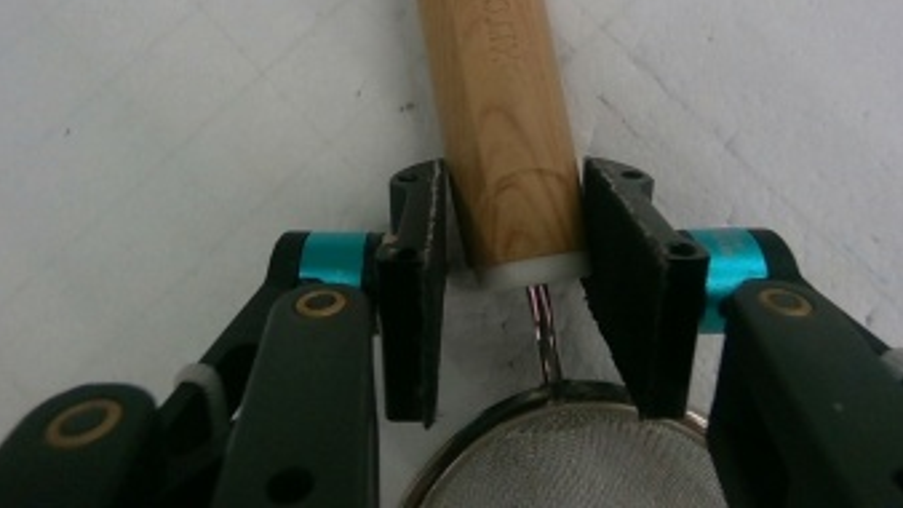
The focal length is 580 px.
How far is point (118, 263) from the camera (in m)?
0.109
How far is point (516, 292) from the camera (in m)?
0.109
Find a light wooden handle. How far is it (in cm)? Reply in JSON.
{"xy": [495, 76], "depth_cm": 9.8}
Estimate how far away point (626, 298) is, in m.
0.077
